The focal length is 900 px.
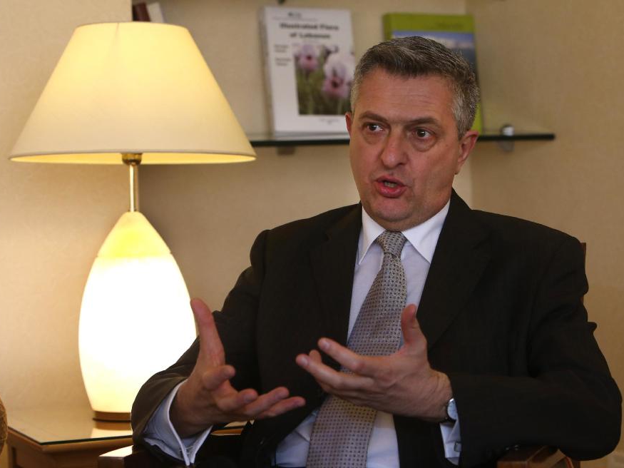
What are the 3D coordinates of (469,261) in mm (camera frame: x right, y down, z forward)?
(316, 55, 1801)

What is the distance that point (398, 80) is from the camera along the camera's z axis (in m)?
1.83

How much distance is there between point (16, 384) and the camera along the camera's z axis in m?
2.62

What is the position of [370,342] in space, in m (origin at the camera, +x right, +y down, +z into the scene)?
(0.11, 0.21, 1.75)

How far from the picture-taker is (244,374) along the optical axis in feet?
6.24

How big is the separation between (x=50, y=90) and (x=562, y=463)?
5.04ft

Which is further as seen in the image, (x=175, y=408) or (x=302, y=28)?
(x=302, y=28)

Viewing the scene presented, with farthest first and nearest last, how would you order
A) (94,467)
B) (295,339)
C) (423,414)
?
1. (94,467)
2. (295,339)
3. (423,414)

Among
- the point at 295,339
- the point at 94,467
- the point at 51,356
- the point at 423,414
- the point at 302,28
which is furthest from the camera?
the point at 302,28

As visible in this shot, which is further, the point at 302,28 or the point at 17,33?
the point at 302,28

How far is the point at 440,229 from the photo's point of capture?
6.26 feet

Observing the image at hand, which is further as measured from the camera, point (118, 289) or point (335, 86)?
point (335, 86)

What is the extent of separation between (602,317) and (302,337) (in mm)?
1422

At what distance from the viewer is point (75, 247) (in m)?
2.67

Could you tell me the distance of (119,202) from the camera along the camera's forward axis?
2.72 meters

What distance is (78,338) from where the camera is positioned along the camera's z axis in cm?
254

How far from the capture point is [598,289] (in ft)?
9.45

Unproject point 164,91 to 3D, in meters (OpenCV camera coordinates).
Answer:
(-0.38, -0.37, 2.31)

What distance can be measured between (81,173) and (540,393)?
1639mm

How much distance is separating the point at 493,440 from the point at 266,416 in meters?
0.38

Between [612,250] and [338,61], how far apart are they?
1155 millimetres

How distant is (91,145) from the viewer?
221 cm

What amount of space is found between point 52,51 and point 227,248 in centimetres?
96
